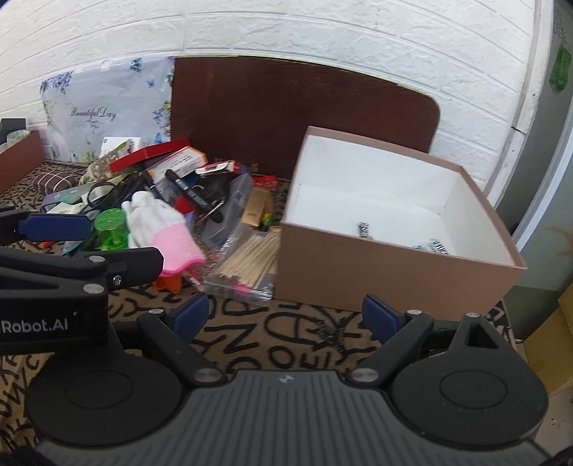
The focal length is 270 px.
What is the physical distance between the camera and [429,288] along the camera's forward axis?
0.838 feet

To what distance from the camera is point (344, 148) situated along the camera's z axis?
0.427 m

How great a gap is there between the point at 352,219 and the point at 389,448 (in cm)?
41.3

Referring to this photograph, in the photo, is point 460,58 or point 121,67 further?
point 121,67

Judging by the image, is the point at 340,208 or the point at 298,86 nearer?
the point at 298,86

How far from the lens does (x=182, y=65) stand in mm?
383

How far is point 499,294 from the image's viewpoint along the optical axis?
0.248m

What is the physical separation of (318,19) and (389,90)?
0.567 ft

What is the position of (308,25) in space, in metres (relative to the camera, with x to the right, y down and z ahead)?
(0.034, -0.356, 0.350)

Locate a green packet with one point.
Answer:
[433,247]

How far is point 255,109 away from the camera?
42.4cm

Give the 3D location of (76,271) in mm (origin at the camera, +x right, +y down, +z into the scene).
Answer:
(-78, 13, 75)

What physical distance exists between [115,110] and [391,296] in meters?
0.620

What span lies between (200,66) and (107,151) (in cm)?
27.5

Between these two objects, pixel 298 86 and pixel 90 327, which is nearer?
pixel 90 327

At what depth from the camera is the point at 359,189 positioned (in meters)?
0.476

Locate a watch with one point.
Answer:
[364, 229]

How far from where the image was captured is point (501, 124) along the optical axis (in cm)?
38.5

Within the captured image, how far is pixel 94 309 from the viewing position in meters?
0.064
